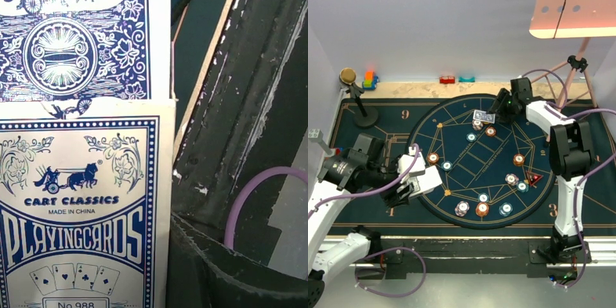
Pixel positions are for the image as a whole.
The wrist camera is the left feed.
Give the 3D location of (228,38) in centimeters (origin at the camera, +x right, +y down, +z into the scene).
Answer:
(6.6, -10.6, 32.4)

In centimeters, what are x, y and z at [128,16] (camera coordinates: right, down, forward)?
(-0.7, -3.8, 9.4)

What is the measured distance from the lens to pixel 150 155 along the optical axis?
0.103 m

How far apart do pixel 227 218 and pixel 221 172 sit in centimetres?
4.7

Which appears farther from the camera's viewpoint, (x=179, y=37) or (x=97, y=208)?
(x=179, y=37)

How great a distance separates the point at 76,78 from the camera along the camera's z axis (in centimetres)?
9.4

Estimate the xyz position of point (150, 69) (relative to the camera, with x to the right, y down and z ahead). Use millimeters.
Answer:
(-1, -24, 98)

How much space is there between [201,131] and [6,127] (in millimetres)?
254

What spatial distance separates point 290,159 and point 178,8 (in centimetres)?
18.0

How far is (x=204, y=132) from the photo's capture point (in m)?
0.332

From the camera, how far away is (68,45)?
0.092 m

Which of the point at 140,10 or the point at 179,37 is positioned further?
the point at 179,37

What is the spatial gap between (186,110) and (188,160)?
4.8 cm

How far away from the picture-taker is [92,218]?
105mm

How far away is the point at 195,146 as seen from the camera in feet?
1.090

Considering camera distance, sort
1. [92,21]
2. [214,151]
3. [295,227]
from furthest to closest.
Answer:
[295,227] > [214,151] > [92,21]

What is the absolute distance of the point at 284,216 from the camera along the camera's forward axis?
14.29 inches

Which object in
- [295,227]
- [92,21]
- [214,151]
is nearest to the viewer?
[92,21]

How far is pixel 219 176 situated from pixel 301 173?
82mm

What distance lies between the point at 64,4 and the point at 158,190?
6.1cm

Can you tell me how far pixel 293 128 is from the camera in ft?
1.146

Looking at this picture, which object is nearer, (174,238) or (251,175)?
(174,238)

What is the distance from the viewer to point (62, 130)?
97mm
